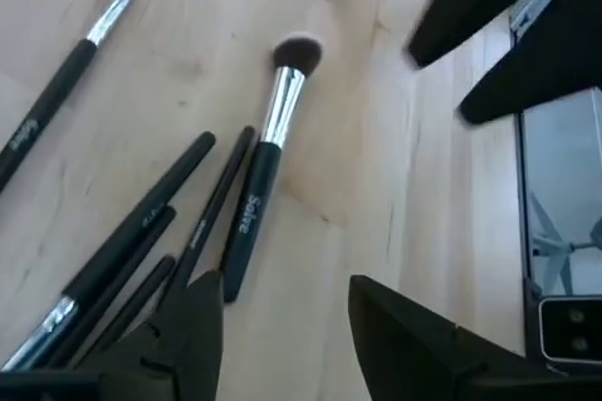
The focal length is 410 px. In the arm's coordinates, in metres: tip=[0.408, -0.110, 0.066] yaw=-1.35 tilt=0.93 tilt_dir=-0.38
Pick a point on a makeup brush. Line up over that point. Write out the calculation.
Makeup brush: pixel (297, 53)
Going straight down, the gripper lands at: (200, 313)
Offset right in the picture ≈ 0.038 m
Offset up in the picture ≈ 0.128 m
Picture right, in the arm's axes = (cos(yaw), sin(yaw)) = (cos(-1.35), sin(-1.35)) = (0.219, -0.976)
Picture up, in the arm's axes = (-sin(yaw), cos(yaw)) = (0.976, 0.219)
Move = offset right × picture right + offset up × picture up = 0.038 × (0.219, -0.976) + 0.128 × (0.976, 0.219) = (0.133, -0.009) m
Goal = tip + move = (0.408, -0.110) + (0.133, -0.009) = (0.541, -0.119) m
Distance to move = √(0.133² + (-0.009)²) = 0.133 m
Lined up to begin with (within 0.02 m)? 0.133 ≥ 0.02, so no
